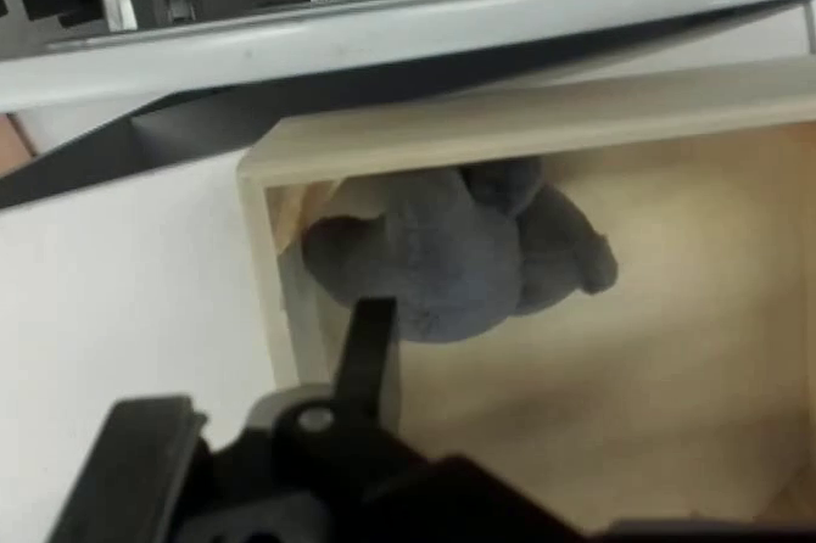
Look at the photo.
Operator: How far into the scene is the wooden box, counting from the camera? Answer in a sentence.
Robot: The camera is 23.7 centimeters from the wooden box.
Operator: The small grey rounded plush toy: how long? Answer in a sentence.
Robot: I'd say 5.6 centimeters.
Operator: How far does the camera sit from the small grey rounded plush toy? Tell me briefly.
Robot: 17.5 centimeters or so.
